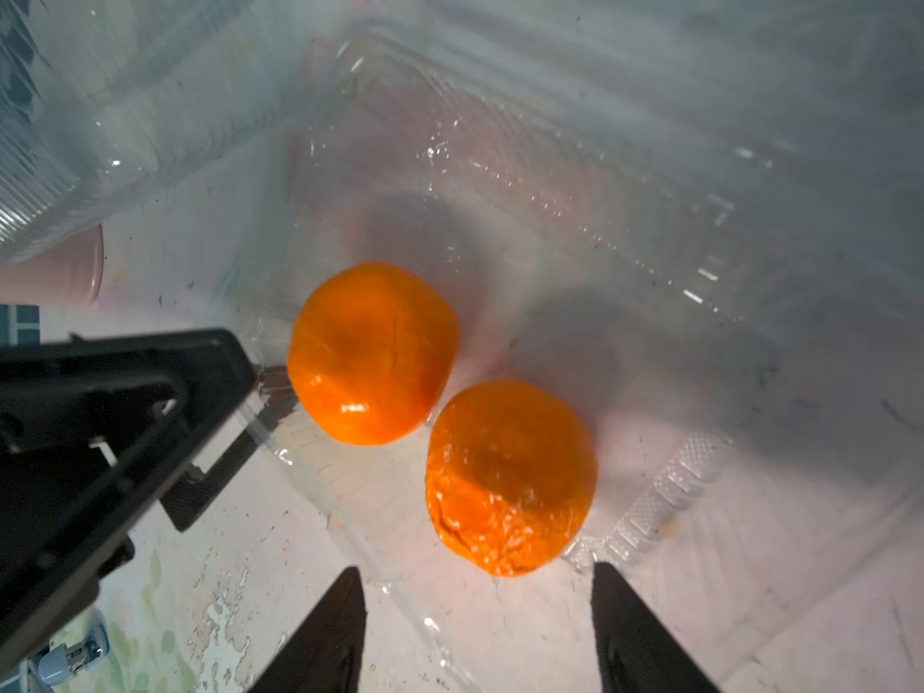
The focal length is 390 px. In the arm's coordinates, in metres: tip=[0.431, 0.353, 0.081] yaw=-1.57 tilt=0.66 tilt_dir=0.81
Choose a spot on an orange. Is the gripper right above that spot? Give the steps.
Orange: pixel (510, 451)
Going straight down, the gripper lands at: (496, 551)
Gap right in the picture ~ 0.002 m
Gap up in the picture ~ 0.026 m
Picture right, in the arm's axes = (cos(yaw), sin(yaw)) = (cos(-1.57), sin(-1.57)) = (0.001, -1.000)
Picture up, in the arm's axes = (-sin(yaw), cos(yaw)) = (1.000, 0.001)
Move = gap right * picture right + gap up * picture up = 0.002 * (0.001, -1.000) + 0.026 * (1.000, 0.001) = (0.026, -0.002) m
Target = tip + move = (0.431, 0.353) + (0.026, -0.002) = (0.457, 0.351) m
Length of the move = sqrt(0.026**2 + (-0.002)**2) = 0.026 m
Lined up (within 0.02 m)? 0.026 >= 0.02, so no
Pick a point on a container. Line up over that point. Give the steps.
Container: pixel (764, 319)
Going straight down, the gripper lands at: (496, 551)
Gap right in the picture ~ 0.065 m
Gap up in the picture ~ 0.062 m
Picture right, in the arm's axes = (cos(yaw), sin(yaw)) = (cos(-1.57), sin(-1.57)) = (0.001, -1.000)
Picture up, in the arm's axes = (-sin(yaw), cos(yaw)) = (1.000, 0.001)
Move = gap right * picture right + gap up * picture up = 0.065 * (0.001, -1.000) + 0.062 * (1.000, 0.001) = (0.062, -0.065) m
Target = tip + move = (0.431, 0.353) + (0.062, -0.065) = (0.493, 0.288) m
Length of the move = sqrt(0.062**2 + (-0.065)**2) = 0.090 m
Lined up already (within 0.02 m)? 0.090 >= 0.02, so no
